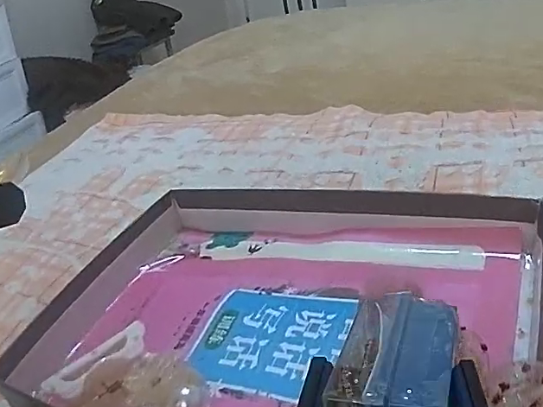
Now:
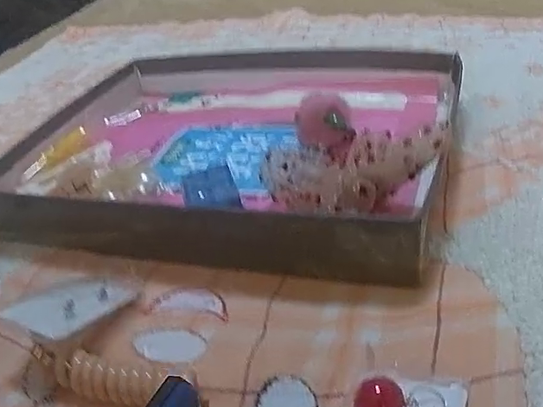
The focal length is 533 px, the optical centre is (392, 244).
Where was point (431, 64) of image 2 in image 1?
[512, 211]
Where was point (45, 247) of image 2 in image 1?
out of view
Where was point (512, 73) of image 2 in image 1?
out of view
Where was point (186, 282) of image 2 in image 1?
out of view
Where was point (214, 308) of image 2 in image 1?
out of view
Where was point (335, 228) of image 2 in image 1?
out of view
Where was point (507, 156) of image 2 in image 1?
out of view
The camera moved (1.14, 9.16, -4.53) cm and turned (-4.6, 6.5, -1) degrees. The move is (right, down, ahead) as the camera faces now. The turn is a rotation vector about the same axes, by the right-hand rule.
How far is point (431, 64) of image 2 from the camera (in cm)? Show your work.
Match in image 1: (512, 211)
Lens distortion: too large to triangulate
Depth by eye: about 39.8 cm
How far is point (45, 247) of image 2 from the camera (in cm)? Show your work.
Match in image 1: out of view, so can't triangulate
Depth by eye: about 27.6 cm
